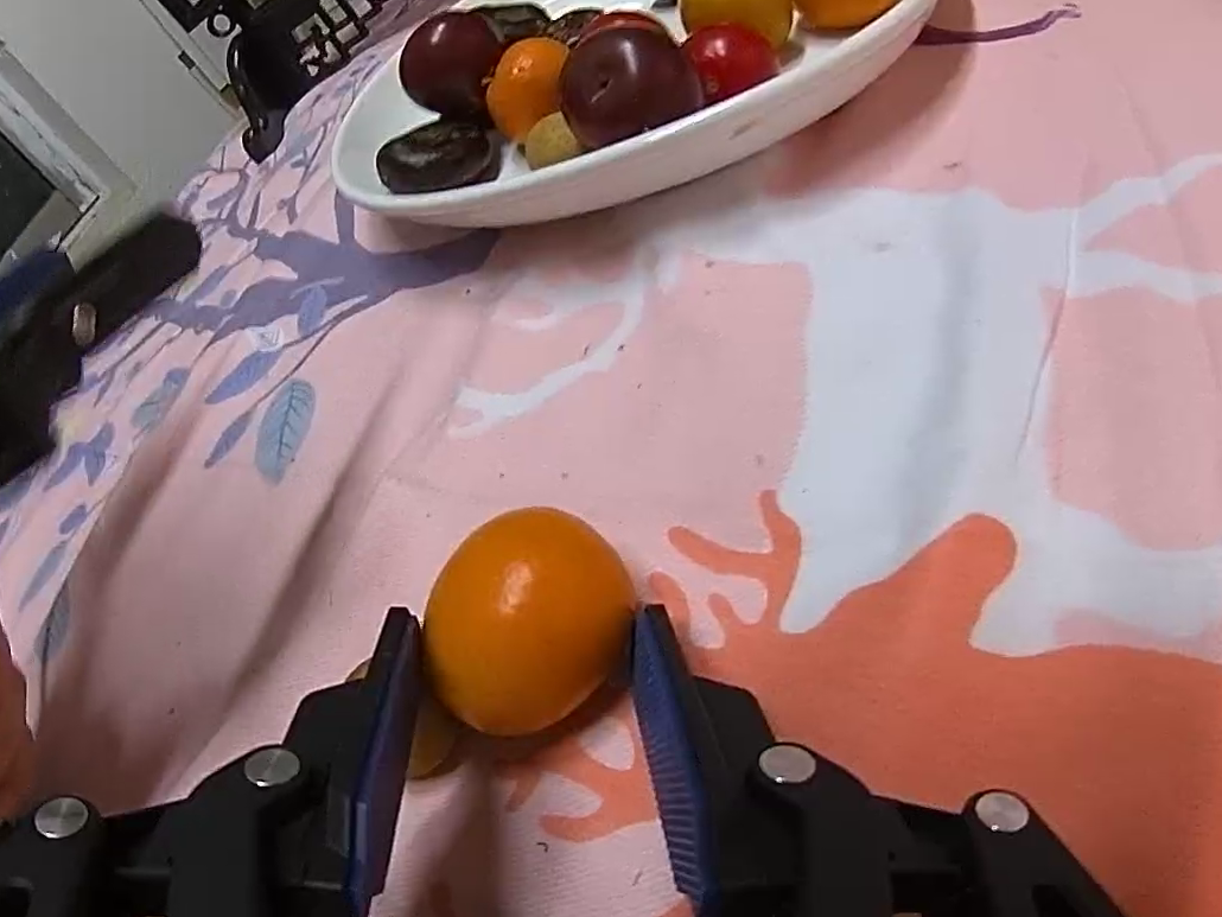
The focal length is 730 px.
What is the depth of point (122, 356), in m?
0.41
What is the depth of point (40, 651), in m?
0.25
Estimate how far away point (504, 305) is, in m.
0.21
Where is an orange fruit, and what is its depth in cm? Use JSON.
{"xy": [532, 603], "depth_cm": 11.4}
